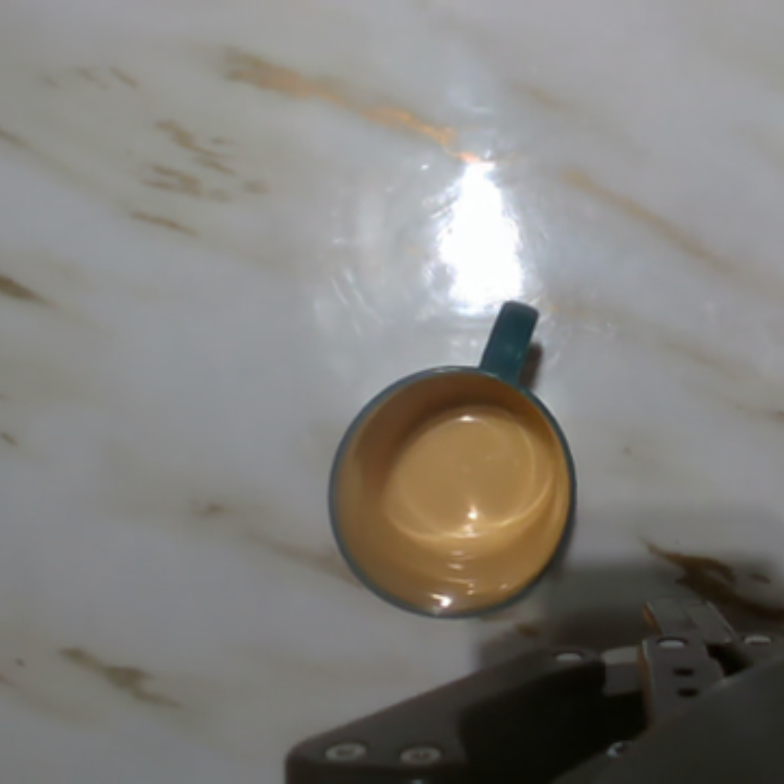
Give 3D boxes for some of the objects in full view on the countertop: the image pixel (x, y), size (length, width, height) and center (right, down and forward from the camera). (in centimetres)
green mug: [451, 493], [9.5, 8.4, 9.6], [2.5, 2.8, 37.9] cm

